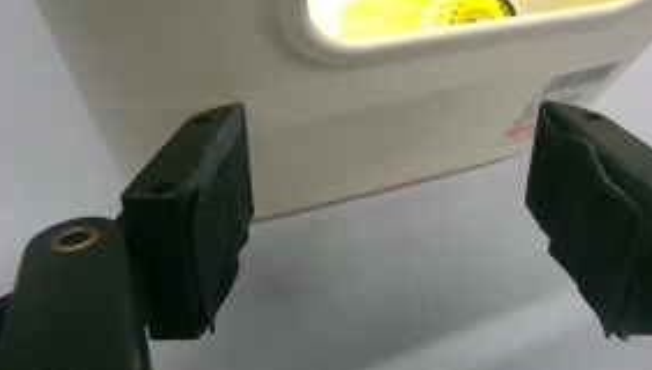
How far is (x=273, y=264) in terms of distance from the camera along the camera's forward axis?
0.162 m

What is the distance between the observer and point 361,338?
0.153 meters

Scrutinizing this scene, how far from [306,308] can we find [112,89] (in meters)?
0.090

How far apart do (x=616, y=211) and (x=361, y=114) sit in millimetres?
58

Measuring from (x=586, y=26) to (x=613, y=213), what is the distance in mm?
54

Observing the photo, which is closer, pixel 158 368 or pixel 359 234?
pixel 158 368

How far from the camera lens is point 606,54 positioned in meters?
0.128

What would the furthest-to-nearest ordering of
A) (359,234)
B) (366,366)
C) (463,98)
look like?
(359,234) → (366,366) → (463,98)

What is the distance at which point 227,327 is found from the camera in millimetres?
151

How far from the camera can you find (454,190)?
183 millimetres

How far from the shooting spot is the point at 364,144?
133 mm

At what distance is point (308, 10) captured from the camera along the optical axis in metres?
0.080

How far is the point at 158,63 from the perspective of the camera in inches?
3.38

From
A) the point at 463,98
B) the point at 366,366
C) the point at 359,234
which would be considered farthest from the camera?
the point at 359,234

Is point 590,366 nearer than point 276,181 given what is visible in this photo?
No

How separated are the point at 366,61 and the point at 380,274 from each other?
0.086 meters

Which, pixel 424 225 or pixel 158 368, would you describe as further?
pixel 424 225

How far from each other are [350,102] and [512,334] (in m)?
0.098

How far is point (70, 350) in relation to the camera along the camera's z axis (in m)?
0.057

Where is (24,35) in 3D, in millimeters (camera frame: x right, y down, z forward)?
(-115, -57, 196)

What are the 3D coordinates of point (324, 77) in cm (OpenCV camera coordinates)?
(0.0, -2.1, 9.9)

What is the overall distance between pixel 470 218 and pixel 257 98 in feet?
0.372

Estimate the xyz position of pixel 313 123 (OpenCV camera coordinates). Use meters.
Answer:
(-0.003, -0.014, 0.113)
